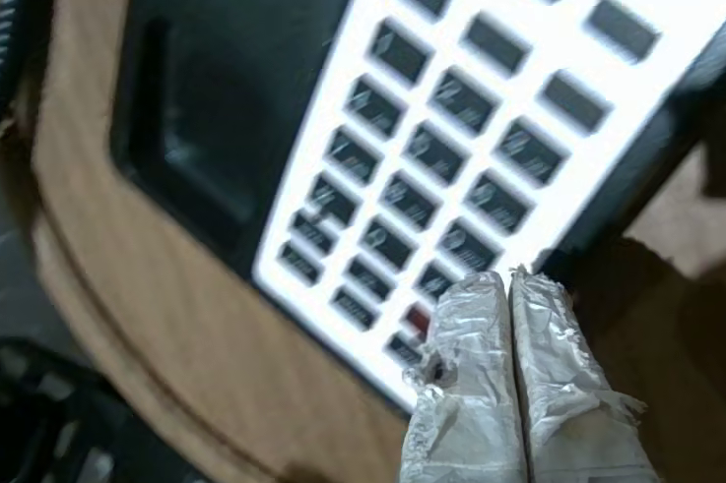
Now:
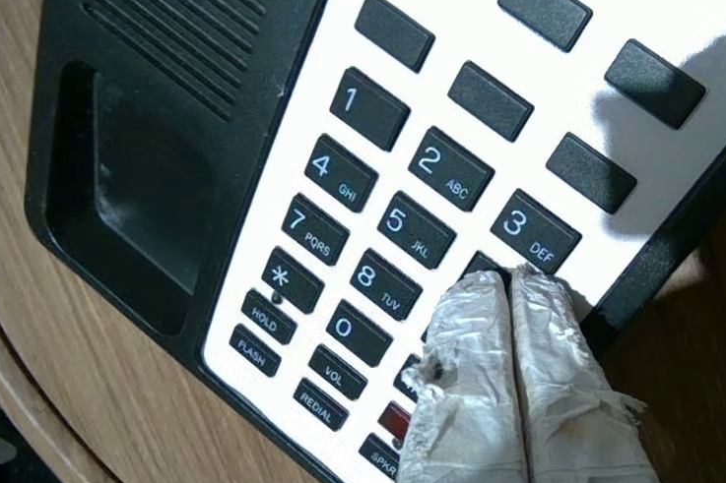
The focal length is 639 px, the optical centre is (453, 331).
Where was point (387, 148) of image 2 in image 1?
[414, 84]
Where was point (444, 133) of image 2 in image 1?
[462, 70]
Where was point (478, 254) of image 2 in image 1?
[488, 170]
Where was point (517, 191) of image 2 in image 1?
[520, 117]
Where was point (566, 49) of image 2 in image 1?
[557, 1]
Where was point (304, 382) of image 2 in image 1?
[343, 288]
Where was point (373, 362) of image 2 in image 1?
[401, 267]
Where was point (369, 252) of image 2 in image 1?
[399, 172]
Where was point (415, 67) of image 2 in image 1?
[439, 16]
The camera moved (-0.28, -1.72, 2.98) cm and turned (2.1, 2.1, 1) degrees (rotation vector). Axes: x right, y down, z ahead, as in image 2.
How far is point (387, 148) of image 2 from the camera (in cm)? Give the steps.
Match in image 1: (414, 84)
Lens distortion: small
Without the rotation = (414, 84) rotated by (-2.1, -2.1, -1) degrees = (387, 111)
Parallax in y = 111 − 148 = -37 px
Pixels from centre = 111 − 331 = -220 px
Depth = (focal length × move down − pixels from centre × move ahead) ÷ parallax = (639 × (-1.72) − (-220) × 2.98) ÷ (-37) = (-1099.08 − (-655.6)) ÷ (-37) = -443.48 ÷ (-37) = 12.0 cm
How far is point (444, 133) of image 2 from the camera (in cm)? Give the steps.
Match in image 1: (462, 70)
Lens distortion: small
Without the rotation = (462, 70) rotated by (-2.1, -2.1, -1) degrees = (434, 97)
Parallax in y = 97 − 133 = -36 px
Pixels from centre = 97 − 331 = -234 px
Depth = (focal length × move down − pixels from centre × move ahead) ÷ parallax = (639 × (-1.72) − (-234) × 2.98) ÷ (-36) = (-1099.08 − (-697.32)) ÷ (-36) = -401.76 ÷ (-36) = 11.2 cm
